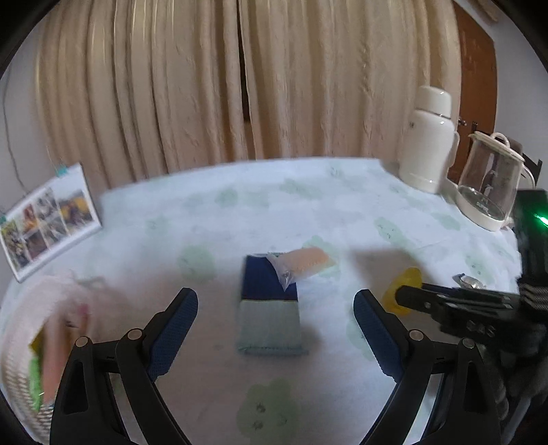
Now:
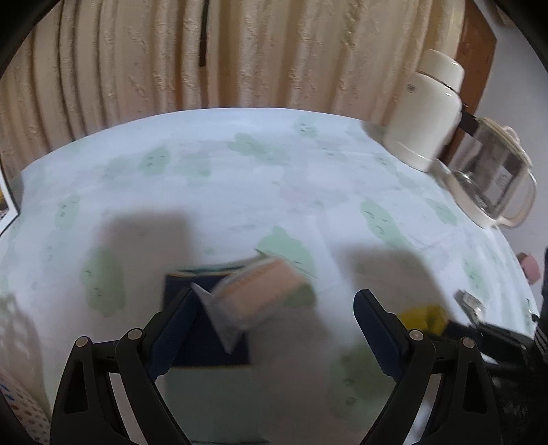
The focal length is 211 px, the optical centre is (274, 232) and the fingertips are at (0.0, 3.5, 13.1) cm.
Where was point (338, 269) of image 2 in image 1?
[356, 259]
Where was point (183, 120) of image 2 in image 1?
[243, 169]
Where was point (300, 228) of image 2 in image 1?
[330, 235]
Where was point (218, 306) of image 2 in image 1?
[279, 266]
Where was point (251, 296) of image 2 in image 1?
[299, 262]
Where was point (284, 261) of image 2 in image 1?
[320, 249]
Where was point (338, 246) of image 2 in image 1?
[356, 246]
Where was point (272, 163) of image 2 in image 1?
[310, 197]
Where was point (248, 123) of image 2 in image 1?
[292, 170]
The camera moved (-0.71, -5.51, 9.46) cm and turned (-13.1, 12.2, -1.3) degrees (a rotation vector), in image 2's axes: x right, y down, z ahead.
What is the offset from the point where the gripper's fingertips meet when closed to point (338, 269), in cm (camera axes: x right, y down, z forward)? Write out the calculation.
In image 1: (356, 259)
Lens distortion: small
Without the rotation = (356, 259) rotated by (13.1, -12.2, 1.3) degrees = (307, 211)
Parallax in y = 211 - 269 = -58 px
Pixels from centre = 211 - 232 = -21 px
Depth = (focal length * move down - pixels from centre * move ahead) / parallax = (211 * (-5.51) - (-21) * 9.46) / (-58) = (-1162.61 - (-198.66)) / (-58) = -963.95 / (-58) = 16.6 cm
Right of the camera ~ 5.3 cm
Down from the camera ~ 3.1 cm
Offset = (right, down, depth) - fingertips = (5.3, 3.1, 16.6) - (0.0, 3.5, 13.1) = (5.3, -0.4, 3.5) cm
Between the fingers? no
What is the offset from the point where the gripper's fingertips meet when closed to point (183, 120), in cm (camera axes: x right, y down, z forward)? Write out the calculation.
In image 1: (243, 169)
Lens distortion: too large to triangulate
Estimated depth ~ 25.5 cm
Right of the camera ~ -13.2 cm
Down from the camera ~ -16.3 cm
Offset = (right, down, depth) - fingertips = (-13.2, -16.3, 25.5) - (0.0, 3.5, 13.1) = (-13.2, -19.8, 12.4) cm
Between the fingers? no
